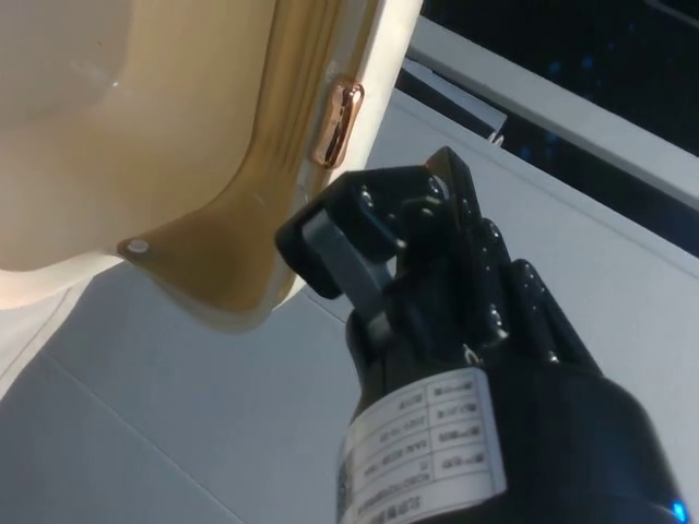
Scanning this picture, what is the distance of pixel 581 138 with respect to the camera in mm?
1637

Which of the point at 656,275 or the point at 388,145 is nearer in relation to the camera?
the point at 656,275

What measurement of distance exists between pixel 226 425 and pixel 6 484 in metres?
0.53

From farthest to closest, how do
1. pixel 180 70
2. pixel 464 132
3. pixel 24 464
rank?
pixel 24 464 → pixel 464 132 → pixel 180 70

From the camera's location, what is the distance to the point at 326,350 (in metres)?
1.26

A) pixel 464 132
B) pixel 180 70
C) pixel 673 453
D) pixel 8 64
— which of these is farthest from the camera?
pixel 464 132

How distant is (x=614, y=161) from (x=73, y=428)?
139.3cm

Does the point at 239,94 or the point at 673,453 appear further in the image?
the point at 673,453

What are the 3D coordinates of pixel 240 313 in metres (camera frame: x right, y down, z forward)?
(-0.066, 0.024, 0.397)

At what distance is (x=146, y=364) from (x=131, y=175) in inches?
37.07

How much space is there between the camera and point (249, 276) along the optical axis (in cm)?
42.2

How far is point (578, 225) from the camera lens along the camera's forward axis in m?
1.18

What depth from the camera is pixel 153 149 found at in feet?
1.66

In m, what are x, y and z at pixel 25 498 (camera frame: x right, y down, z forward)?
(-0.684, 0.472, 1.406)

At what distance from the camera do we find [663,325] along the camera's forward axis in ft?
3.69

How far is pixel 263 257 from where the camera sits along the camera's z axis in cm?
42.7

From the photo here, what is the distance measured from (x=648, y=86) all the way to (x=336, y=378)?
1.42 meters

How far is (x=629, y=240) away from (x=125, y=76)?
914 mm

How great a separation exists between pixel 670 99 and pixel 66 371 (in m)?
1.81

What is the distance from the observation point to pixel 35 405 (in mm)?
1428

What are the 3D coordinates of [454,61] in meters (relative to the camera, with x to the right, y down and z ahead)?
(0.259, -0.533, 1.674)

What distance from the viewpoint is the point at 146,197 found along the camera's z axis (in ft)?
1.56

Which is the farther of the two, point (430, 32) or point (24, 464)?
point (430, 32)
